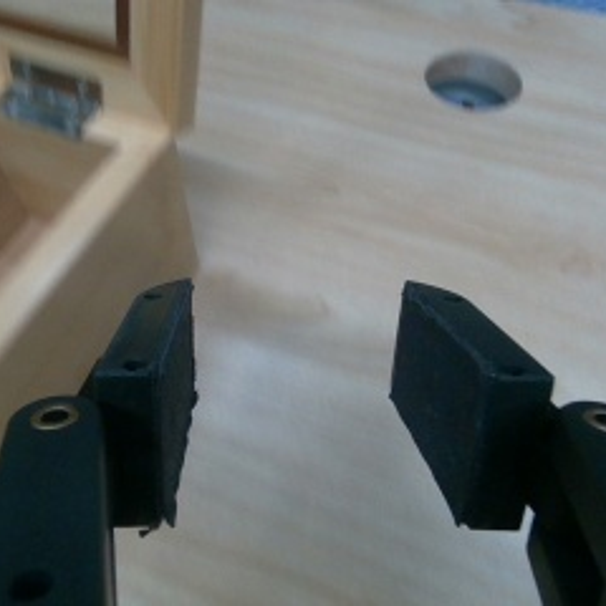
For the hinge at (x=51, y=99), the width is 1.7 centimetres.
